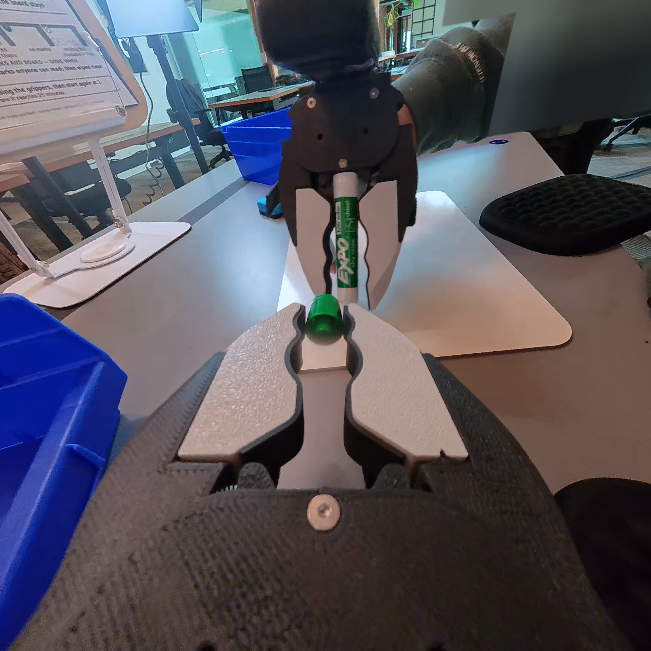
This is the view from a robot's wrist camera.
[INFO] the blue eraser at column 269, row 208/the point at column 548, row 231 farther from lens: the blue eraser at column 269, row 208
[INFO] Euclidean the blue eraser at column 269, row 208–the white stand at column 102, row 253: 25.3 centimeters
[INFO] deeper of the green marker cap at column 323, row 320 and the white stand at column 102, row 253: the white stand
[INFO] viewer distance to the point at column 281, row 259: 34.1 centimeters
